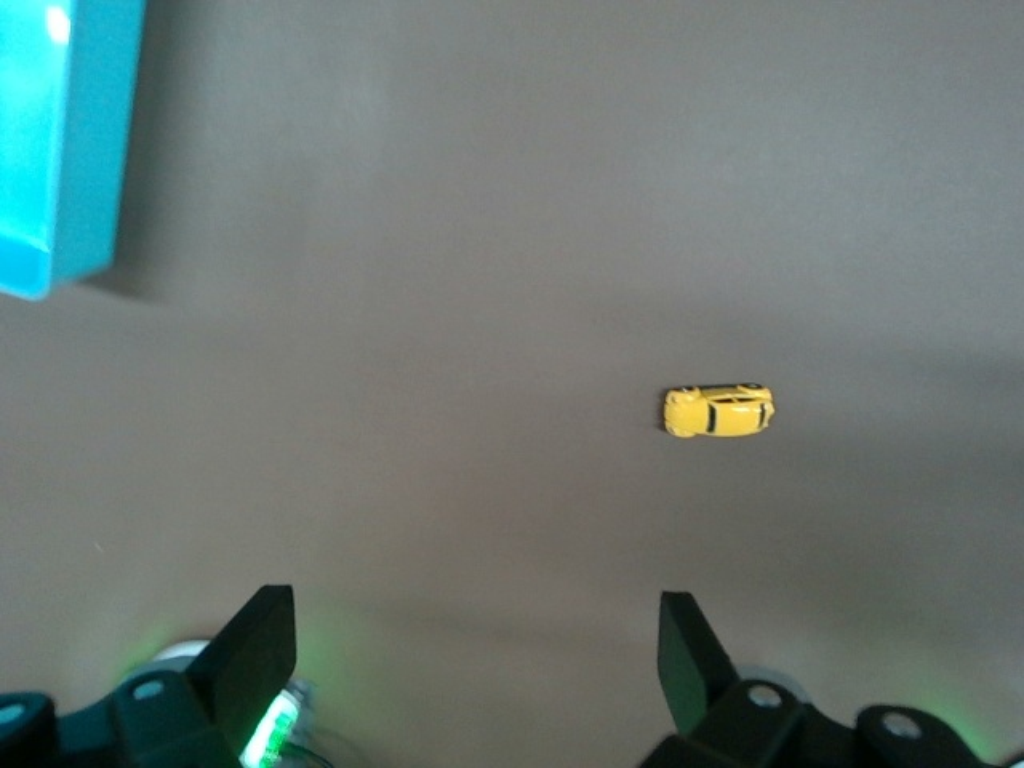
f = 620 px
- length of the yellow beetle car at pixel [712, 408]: 4.1 inches.
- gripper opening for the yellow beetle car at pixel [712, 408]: 2.0 inches.
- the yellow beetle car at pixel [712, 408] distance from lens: 23.1 inches.
